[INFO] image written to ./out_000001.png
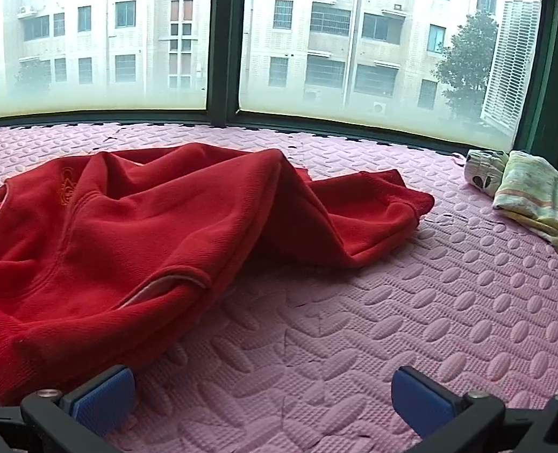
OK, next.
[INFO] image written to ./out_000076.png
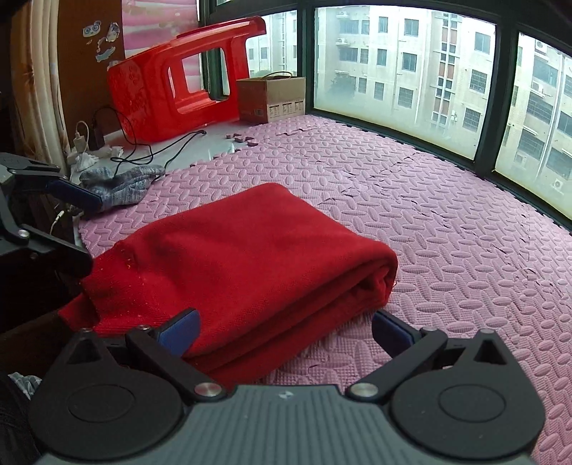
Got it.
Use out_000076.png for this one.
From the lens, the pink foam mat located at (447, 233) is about 32 centimeters away.
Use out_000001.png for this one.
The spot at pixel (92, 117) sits 70 centimeters from the camera.
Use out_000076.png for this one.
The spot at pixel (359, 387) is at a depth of 6 centimeters.
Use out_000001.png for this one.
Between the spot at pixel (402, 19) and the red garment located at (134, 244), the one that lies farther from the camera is the spot at pixel (402, 19).
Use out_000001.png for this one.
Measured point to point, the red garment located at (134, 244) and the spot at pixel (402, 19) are 64 centimeters apart.
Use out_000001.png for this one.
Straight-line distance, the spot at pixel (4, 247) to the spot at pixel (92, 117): 54 centimeters.
